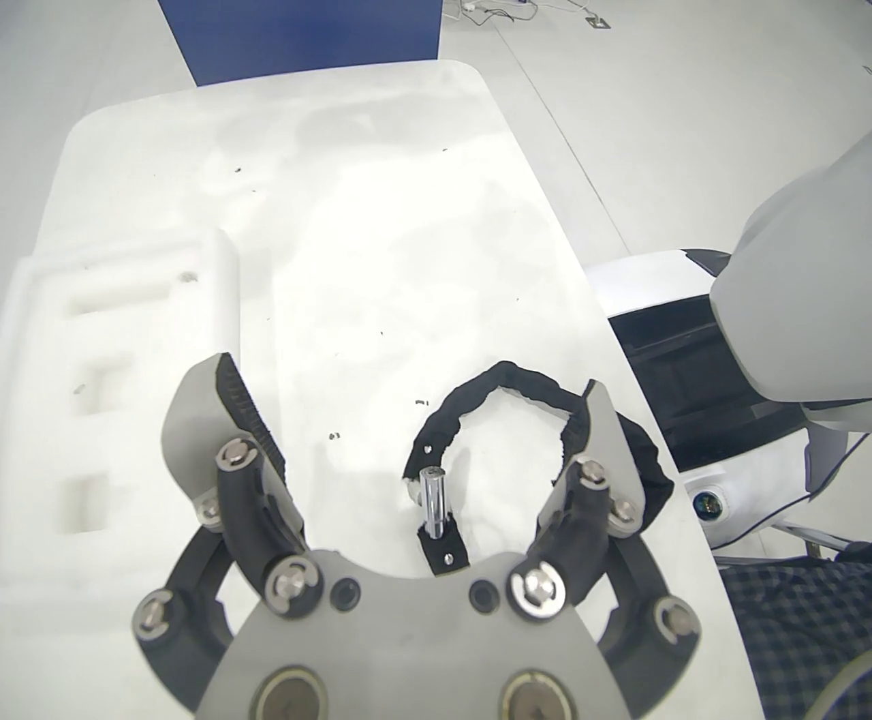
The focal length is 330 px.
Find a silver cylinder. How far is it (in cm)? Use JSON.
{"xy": [434, 503], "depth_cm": 22.5}
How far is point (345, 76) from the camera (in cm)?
45.6
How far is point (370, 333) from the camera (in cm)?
31.5
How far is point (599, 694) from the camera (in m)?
0.044
